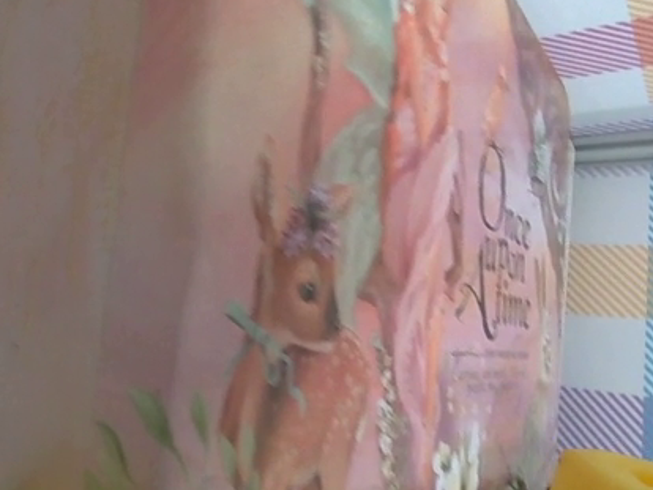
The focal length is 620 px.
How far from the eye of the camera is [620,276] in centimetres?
77.4

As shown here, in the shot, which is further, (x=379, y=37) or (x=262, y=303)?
(x=379, y=37)

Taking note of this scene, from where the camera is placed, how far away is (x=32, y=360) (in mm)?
95

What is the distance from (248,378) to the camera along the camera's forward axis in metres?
0.095

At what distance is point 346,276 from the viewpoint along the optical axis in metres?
0.119

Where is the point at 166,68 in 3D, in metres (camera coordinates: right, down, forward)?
(-0.023, -0.026, 0.088)

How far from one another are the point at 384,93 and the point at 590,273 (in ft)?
2.402

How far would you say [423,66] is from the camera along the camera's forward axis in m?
0.149

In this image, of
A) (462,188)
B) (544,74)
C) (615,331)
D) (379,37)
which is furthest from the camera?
(615,331)

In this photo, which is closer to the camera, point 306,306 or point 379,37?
point 306,306

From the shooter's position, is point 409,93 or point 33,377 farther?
point 409,93

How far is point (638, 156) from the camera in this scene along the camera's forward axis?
77.4cm

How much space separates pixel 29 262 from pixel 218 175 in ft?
0.121

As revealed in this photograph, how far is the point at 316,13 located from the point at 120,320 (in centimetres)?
6.4

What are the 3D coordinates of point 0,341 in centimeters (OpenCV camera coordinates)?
(-5.5, 1.6, 9.9)

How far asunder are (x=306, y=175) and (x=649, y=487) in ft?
0.219

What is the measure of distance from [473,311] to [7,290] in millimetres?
125

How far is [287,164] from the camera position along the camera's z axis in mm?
104

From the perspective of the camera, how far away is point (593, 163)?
0.800 m

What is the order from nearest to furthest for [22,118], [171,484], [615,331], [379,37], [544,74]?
1. [171,484]
2. [22,118]
3. [379,37]
4. [544,74]
5. [615,331]

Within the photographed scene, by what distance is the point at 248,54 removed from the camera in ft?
0.312

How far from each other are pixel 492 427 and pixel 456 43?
0.117m

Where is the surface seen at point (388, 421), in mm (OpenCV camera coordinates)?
(13, 38, 136)
